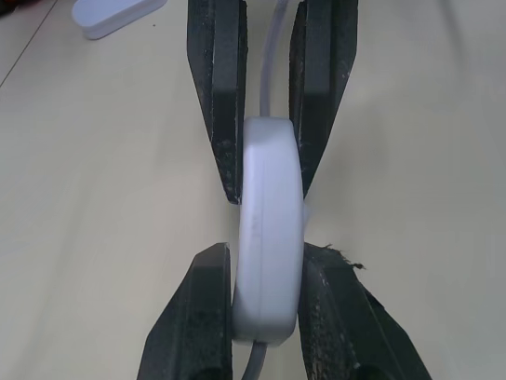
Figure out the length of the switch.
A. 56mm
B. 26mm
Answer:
A. 56mm
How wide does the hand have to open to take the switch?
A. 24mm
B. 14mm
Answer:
B. 14mm
